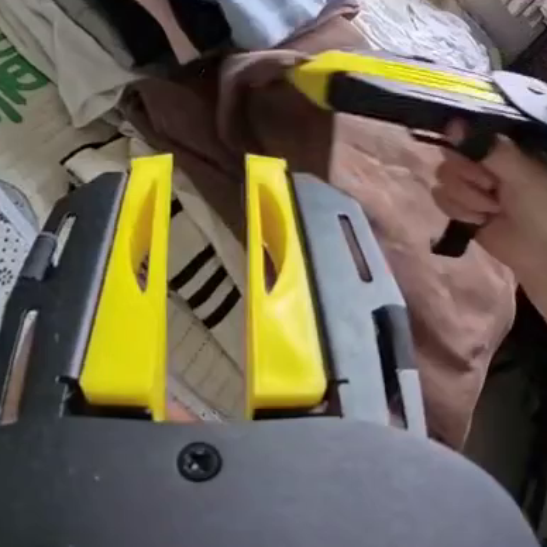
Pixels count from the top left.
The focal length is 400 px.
1. Compute the depth of pixel x=236, y=272 in camera coordinates. [millimeters]
300 mm
2. What distance is pixel x=57, y=116 from the camera at, in millimeters?
279 mm
3. Estimate depth: pixel x=140, y=28. [millimeters]
277 mm
4. I'm wondering how far pixel x=236, y=272 is from pixel x=57, y=116. [millimeters]
200 mm
5. how far away is pixel x=90, y=329 from the camera in this shot
[millimeters]
72 mm
6. What's the as-the-crow-flies distance from pixel x=90, y=329 to pixel x=279, y=10, in millimeters?
327 mm
7. Please report the distance between the lens and pixel x=326, y=364. [millimeters]
77 mm
